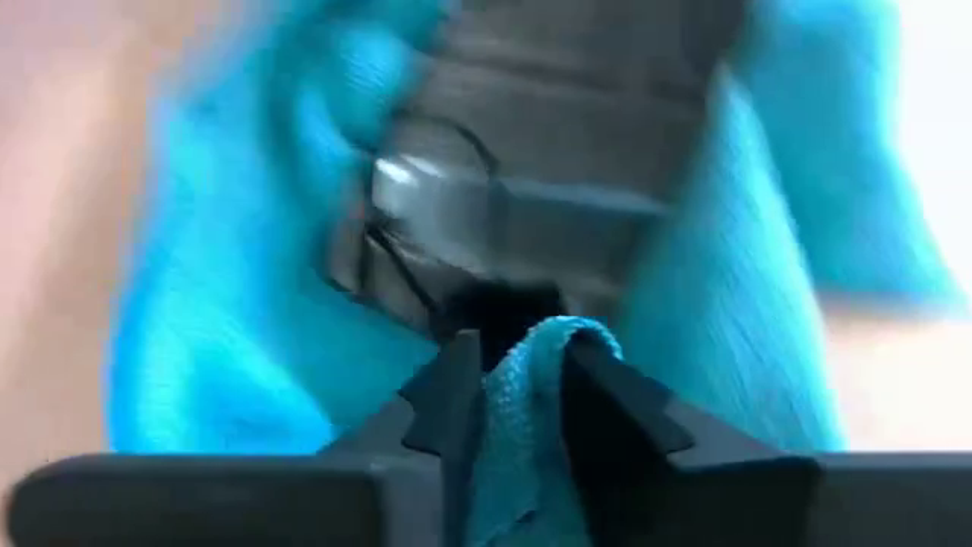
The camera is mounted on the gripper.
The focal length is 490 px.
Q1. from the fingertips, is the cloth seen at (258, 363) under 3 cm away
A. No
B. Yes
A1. A

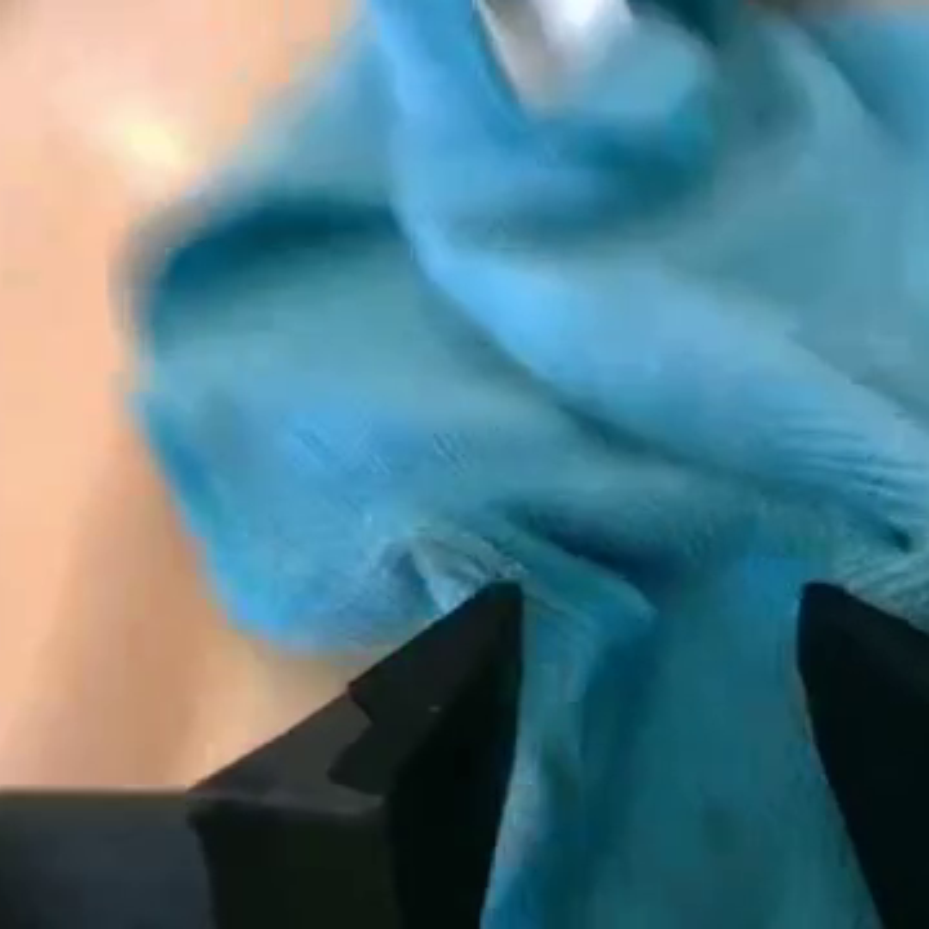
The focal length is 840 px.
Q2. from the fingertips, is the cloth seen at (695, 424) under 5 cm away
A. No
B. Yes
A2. B

